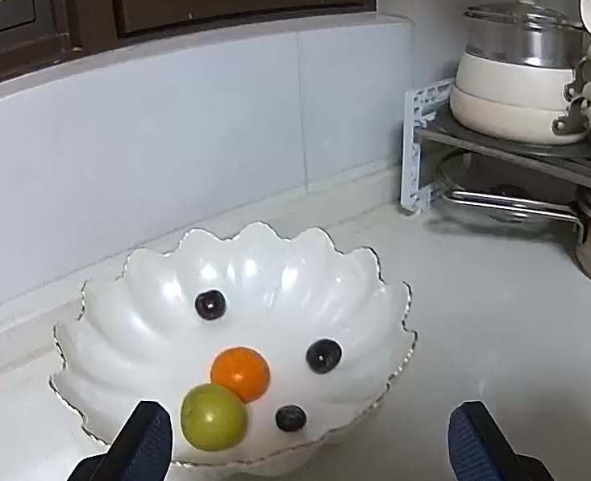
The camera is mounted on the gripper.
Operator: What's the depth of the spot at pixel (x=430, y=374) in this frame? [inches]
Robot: Roughly 15.5 in.
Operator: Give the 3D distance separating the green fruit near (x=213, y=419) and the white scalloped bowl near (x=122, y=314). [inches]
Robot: Roughly 6.5 in.
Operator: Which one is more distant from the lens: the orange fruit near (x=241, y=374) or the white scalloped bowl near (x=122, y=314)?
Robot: The white scalloped bowl.
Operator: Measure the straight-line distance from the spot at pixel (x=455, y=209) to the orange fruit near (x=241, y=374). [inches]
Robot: Roughly 16.5 in.
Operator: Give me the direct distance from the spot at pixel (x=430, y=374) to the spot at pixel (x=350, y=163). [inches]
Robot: Roughly 12.5 in.
